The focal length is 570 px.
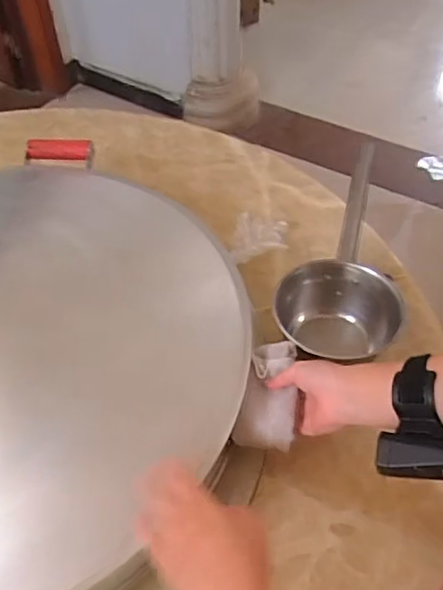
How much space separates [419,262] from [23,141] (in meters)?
1.344

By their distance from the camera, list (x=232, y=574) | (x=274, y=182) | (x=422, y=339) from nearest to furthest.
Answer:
(x=232, y=574) → (x=422, y=339) → (x=274, y=182)

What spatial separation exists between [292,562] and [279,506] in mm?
59

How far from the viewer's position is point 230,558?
390 mm

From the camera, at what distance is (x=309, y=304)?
0.804m

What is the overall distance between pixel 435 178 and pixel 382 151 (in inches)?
8.54

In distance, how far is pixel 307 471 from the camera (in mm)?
647

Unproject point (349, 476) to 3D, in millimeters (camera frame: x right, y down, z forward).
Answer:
(144, 205, 641)

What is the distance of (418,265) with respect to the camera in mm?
1906

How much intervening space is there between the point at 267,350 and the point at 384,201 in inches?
59.49

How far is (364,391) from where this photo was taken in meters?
0.518

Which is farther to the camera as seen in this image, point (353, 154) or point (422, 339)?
point (353, 154)

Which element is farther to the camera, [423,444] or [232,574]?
[423,444]

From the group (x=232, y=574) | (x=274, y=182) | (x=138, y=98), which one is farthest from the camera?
(x=138, y=98)

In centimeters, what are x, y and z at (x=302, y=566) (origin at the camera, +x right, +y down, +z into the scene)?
(8.4, 28.3, 58.9)

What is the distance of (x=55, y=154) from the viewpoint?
2.882ft

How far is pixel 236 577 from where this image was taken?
0.376m

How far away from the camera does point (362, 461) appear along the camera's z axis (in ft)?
2.107

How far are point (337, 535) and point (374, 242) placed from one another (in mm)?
447

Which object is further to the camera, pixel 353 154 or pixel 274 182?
pixel 353 154

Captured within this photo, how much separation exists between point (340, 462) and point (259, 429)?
11.7 centimetres

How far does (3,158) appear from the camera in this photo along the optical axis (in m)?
1.077

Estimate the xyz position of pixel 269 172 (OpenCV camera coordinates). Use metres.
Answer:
(0.085, -0.215, 1.007)
